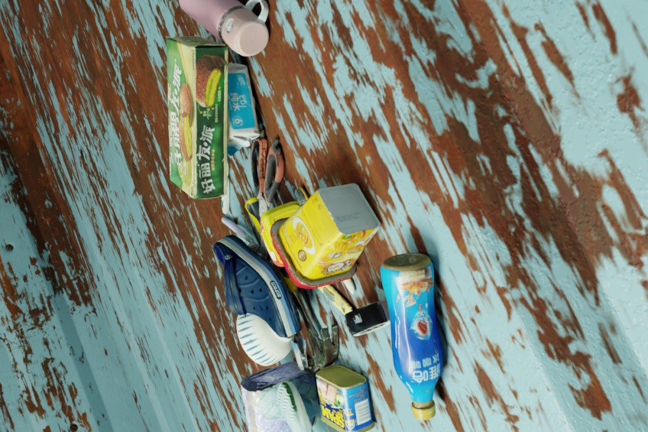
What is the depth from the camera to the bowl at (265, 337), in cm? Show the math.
Edge pixels: (236, 318), (287, 354)
Physical size across the line of sight ≈ 11.0 cm
Size in the image = √((287 − 236)² + (354 − 318)²) = 62 px
Focal length ≈ 700 px
Distance = focal length × physical size / size in the image = 700 × 11.0 / 62 = 124.2 cm
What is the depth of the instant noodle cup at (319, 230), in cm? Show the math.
Edge pixels: (282, 264), (373, 210)
Physical size across the line of sight ≈ 14.6 cm
Size in the image = √((373 − 282)² + (264 − 210)²) = 106 px
Distance = focal length × physical size / size in the image = 700 × 14.6 / 106 = 96.4 cm
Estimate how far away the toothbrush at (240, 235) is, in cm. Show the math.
Edge pixels: (222, 216), (258, 247)
Physical size across the line of sight ≈ 9.2 cm
Size in the image = √((258 − 222)² + (247 − 216)²) = 48 px
Distance = focal length × physical size / size in the image = 700 × 9.2 / 48 = 134.2 cm
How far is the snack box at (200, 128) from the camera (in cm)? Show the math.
Edge pixels: (195, 37), (199, 199)
Physical size across the line of sight ≈ 26.0 cm
Size in the image = √((199 − 195)² + (199 − 37)²) = 162 px
Distance = focal length × physical size / size in the image = 700 × 26.0 / 162 = 112.3 cm
